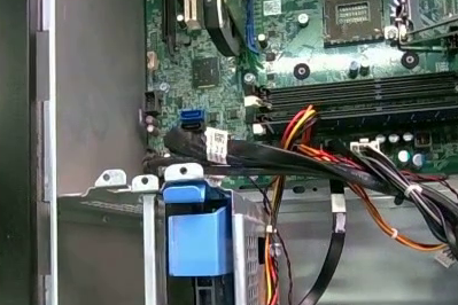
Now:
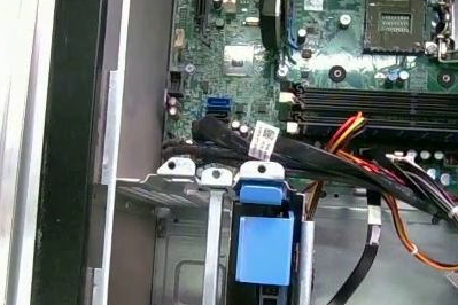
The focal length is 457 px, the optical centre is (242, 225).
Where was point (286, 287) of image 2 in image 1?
[217, 277]
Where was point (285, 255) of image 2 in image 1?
[212, 247]
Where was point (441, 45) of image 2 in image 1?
[400, 27]
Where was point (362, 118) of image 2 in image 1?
[312, 111]
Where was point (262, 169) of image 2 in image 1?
[183, 170]
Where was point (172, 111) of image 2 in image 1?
[150, 129]
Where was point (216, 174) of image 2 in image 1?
[144, 181]
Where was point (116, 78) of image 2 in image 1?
[49, 106]
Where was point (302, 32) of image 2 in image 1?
[261, 37]
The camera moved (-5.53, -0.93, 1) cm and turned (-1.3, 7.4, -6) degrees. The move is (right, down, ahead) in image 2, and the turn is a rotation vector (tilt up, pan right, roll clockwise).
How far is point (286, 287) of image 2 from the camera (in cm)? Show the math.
Match in image 1: (217, 277)
Lens distortion: small
Without the rotation = (217, 277) rotated by (1.3, -7.4, 6) degrees = (152, 261)
Parallax in x = 152 - 286 = -134 px
Pixels from centre = 152 - 242 = -90 px
Depth = (focal length * move right - pixels from centre * move ahead) / parallax = (457 * (-5.53) - (-90) * 1) / (-134) = (-2527.21 - (-90)) / (-134) = -2437.21 / (-134) = 18.2 cm
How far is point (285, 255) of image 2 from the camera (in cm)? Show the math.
Match in image 1: (212, 247)
Lens distortion: small
Without the rotation = (212, 247) rotated by (1.3, -7.4, 6) degrees = (150, 230)
Parallax in x = 150 - 285 = -135 px
Pixels from centre = 150 - 242 = -92 px
Depth = (focal length * move right - pixels from centre * move ahead) / parallax = (457 * (-5.53) - (-92) * 1) / (-135) = (-2527.21 - (-92)) / (-135) = -2435.21 / (-135) = 18.0 cm
